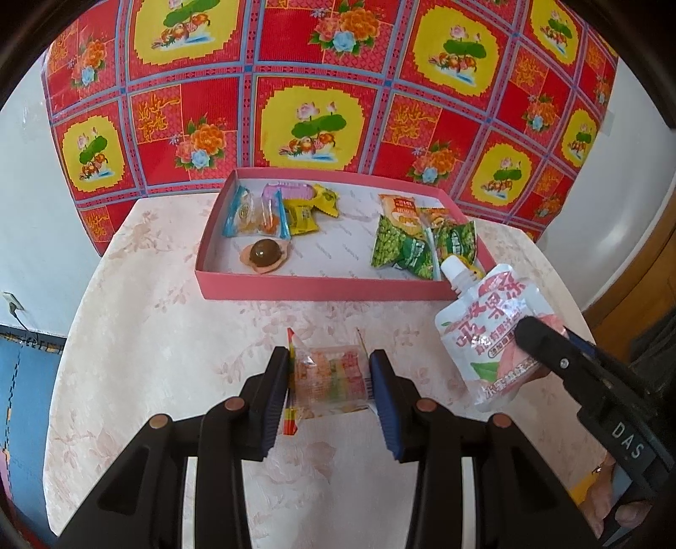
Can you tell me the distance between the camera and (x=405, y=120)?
0.813 ft

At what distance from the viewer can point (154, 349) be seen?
6.10 inches

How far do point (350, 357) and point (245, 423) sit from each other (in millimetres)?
56

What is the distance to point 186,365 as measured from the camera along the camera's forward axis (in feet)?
0.506

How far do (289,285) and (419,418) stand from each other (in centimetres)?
13.6

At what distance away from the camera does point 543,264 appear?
310 mm

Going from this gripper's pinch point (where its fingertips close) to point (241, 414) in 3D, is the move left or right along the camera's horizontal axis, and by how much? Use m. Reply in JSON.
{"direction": "left", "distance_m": 0.027}

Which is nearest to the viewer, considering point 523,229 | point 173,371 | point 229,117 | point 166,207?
point 173,371

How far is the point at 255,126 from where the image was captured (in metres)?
0.237

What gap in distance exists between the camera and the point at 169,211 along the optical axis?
25.1cm

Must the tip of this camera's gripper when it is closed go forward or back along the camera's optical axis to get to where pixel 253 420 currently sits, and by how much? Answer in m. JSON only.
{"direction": "back", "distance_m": 0.058}

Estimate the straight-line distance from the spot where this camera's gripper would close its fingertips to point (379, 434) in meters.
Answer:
0.071

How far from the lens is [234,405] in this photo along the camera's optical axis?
7.6 centimetres

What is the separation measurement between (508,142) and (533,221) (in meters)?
0.214

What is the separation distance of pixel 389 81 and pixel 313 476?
0.354m

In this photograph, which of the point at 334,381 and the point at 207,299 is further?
the point at 207,299

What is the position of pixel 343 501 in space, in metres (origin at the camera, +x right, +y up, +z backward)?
(0.009, -0.128, -0.116)

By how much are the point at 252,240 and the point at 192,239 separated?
0.064 metres

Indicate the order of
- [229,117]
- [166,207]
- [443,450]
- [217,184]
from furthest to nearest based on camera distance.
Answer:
[217,184]
[166,207]
[229,117]
[443,450]

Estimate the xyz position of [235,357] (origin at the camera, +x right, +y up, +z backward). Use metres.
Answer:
(-0.064, -0.048, -0.166)

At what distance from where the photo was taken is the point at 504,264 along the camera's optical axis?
0.137 m

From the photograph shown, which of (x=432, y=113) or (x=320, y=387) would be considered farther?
(x=432, y=113)

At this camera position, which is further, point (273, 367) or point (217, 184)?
point (217, 184)

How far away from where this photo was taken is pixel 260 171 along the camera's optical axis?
27.9cm

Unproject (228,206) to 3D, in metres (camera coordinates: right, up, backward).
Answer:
(-0.108, 0.088, -0.256)

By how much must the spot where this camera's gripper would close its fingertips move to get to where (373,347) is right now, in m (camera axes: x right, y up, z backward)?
(0.034, -0.010, -0.058)

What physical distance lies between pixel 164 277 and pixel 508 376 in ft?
0.869
